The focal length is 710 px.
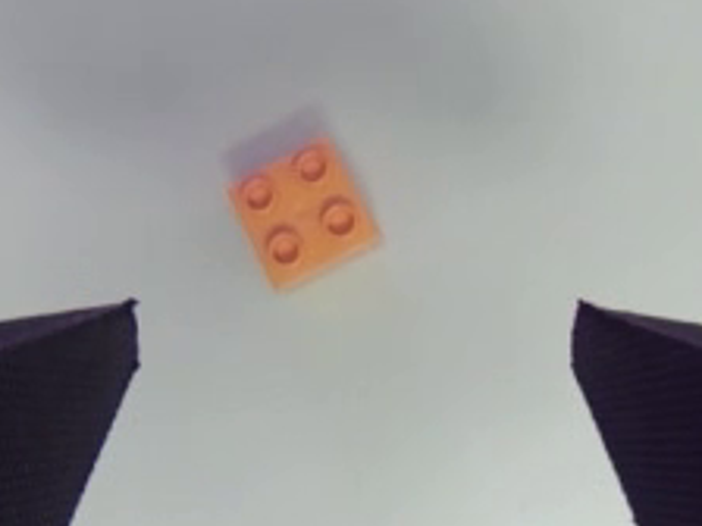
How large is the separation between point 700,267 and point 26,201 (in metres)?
0.212

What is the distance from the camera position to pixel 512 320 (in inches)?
7.90

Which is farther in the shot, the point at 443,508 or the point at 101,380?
the point at 443,508

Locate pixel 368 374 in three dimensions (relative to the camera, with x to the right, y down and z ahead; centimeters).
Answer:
(0.5, 3.2, 20.3)

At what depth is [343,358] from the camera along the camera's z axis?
204 mm

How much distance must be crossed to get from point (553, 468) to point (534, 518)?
0.053 ft

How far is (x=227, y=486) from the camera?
204 mm

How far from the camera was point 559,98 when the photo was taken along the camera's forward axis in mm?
204

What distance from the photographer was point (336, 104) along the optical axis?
0.210 meters

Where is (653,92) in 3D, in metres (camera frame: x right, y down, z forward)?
(0.094, -0.050, 0.202)

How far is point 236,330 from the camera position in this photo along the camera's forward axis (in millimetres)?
207

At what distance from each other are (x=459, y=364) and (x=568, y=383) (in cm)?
3.2

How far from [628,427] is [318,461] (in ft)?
0.421

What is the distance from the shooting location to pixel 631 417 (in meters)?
0.087

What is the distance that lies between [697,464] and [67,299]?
0.190m

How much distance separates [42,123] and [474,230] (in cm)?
14.3

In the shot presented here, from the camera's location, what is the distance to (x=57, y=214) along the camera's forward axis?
215mm

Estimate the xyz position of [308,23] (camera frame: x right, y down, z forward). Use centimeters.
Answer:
(-1.3, -7.4, 21.3)

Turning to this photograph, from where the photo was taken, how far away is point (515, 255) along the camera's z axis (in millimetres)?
202

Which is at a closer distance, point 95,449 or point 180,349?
point 95,449

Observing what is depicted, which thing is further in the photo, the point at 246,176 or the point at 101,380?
the point at 246,176
